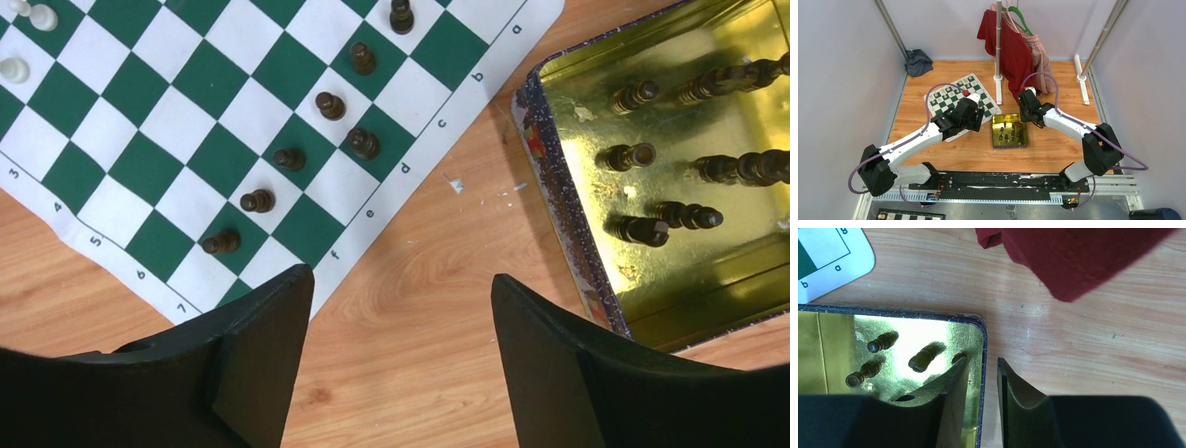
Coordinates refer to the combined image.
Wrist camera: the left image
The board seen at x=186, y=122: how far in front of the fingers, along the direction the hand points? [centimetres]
14.0 cm

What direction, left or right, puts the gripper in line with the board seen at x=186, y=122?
left

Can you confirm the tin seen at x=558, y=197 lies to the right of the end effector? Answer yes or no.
yes

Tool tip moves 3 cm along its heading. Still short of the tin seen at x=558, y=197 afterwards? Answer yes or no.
yes

